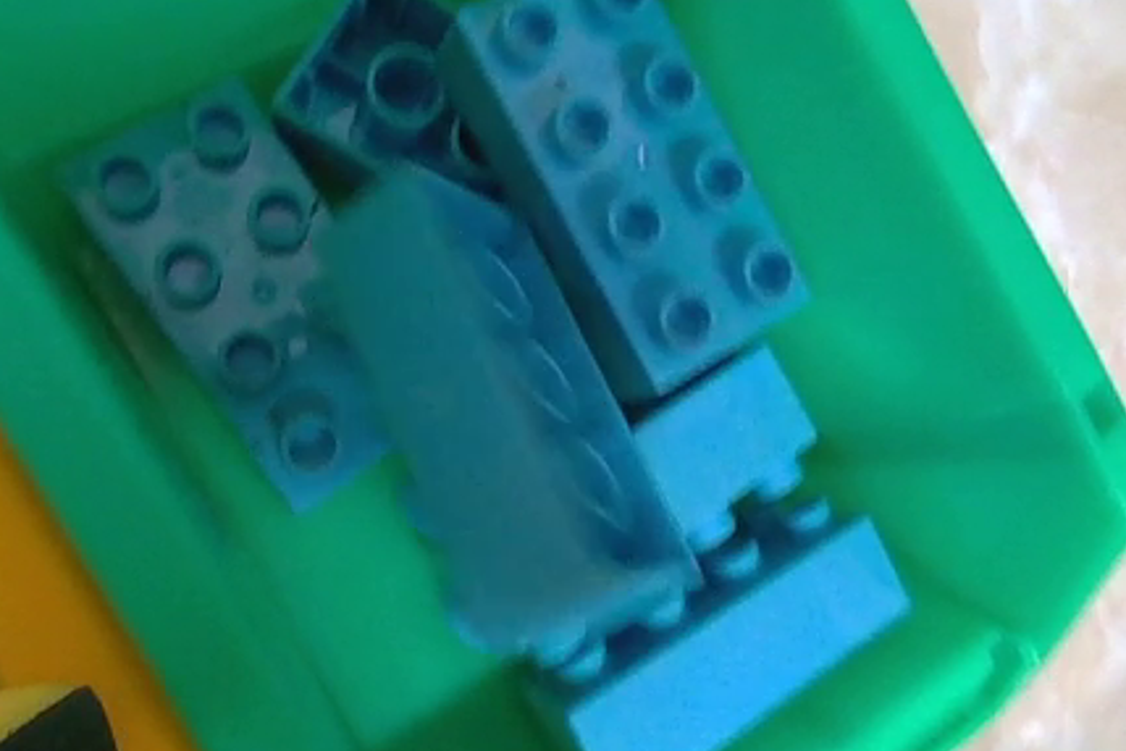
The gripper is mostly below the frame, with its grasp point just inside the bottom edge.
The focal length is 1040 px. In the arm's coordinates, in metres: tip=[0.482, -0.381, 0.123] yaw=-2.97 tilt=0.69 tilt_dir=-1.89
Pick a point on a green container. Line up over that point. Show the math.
Green container: at (943, 179)
Going straight down, the gripper lands at: (417, 633)
Offset right in the image ≈ 0.054 m
Offset up in the image ≈ 0.066 m
Image right, in the arm's axes = (cos(yaw), sin(yaw)) = (cos(-2.97), sin(-2.97)) = (-0.985, -0.171)
Image up, in the arm's axes = (-sin(yaw), cos(yaw)) = (0.171, -0.985)
Move = offset right × image right + offset up × image up = 0.054 × (-0.985, -0.171) + 0.066 × (0.171, -0.985) = (-0.042, -0.074) m
Goal = tip + move = (0.482, -0.381) + (-0.042, -0.074) = (0.440, -0.455) m
Distance to move = √((-0.042)² + (-0.074)²) = 0.085 m
Lined up already (within 0.02 m)? 0.085 ≥ 0.02, so no
